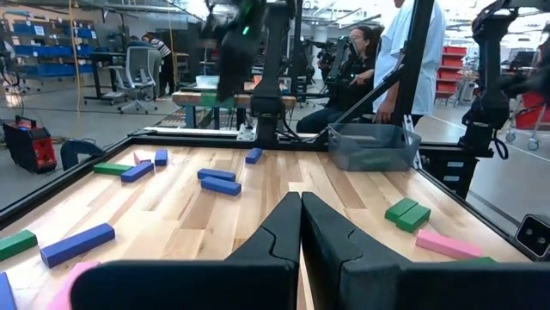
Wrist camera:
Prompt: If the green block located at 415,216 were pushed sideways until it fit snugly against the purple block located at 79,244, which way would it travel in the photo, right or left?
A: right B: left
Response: B

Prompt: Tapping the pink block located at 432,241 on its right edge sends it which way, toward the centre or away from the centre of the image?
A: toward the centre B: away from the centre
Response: A

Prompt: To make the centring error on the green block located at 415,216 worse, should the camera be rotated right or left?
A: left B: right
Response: A

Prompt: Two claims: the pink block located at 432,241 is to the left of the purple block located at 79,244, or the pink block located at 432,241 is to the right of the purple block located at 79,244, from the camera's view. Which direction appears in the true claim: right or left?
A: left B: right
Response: B

